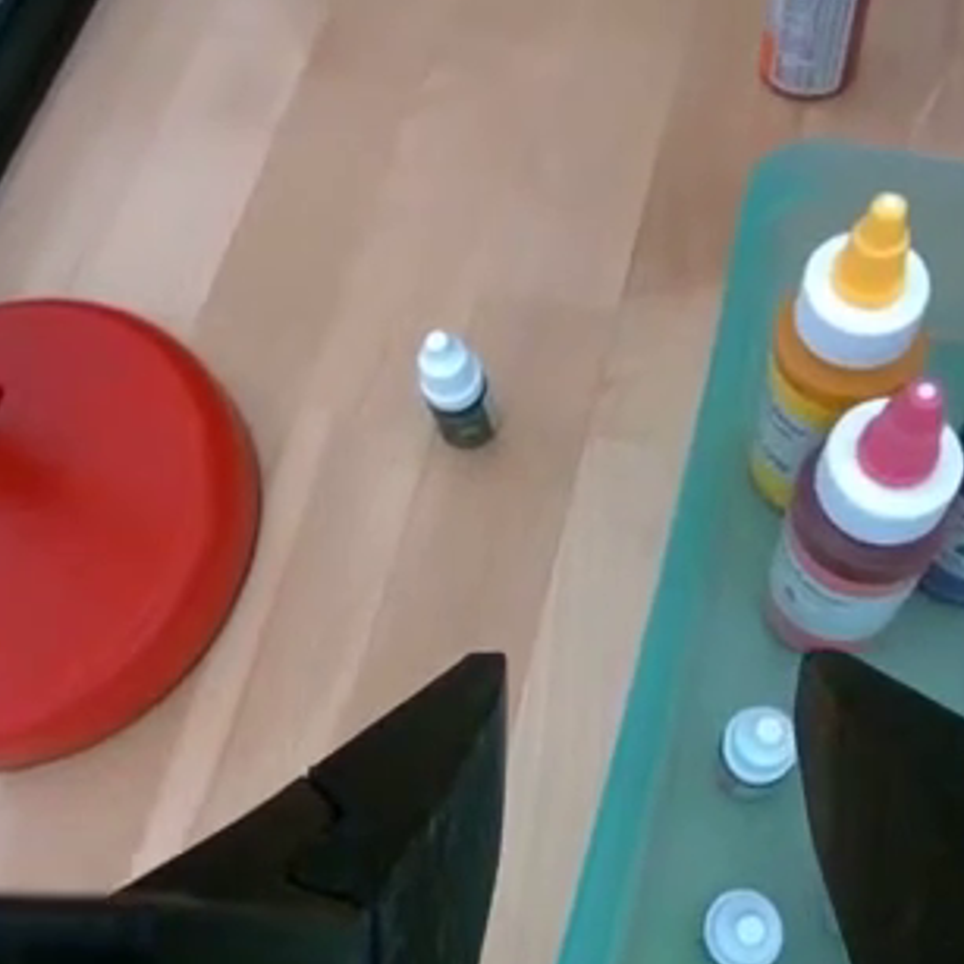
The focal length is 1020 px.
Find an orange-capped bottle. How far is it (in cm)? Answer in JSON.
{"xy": [849, 353], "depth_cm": 22.0}
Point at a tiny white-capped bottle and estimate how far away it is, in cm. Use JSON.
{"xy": [450, 368], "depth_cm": 28.7}
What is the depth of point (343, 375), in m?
0.336
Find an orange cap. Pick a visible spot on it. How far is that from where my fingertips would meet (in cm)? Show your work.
Where the fingertips would meet: pixel (662, 703), depth: about 11.0 cm
Orange cap: pixel (868, 277), depth: about 21.0 cm
Forward = object depth - fingertip depth = 21.0 - 11.0 = 10.0 cm
Right of the fingertips: about 5.2 cm
Down from the fingertips: about -7.0 cm
Straight-line distance = sqrt(forward^2 + right^2 + down^2) = sqrt(10.0^2 + 5.2^2 + (-7.0)^2) = 13.3 cm
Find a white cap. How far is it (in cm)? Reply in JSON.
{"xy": [742, 921], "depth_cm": 22.6}
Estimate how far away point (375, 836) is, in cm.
6.5
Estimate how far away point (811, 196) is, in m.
0.265
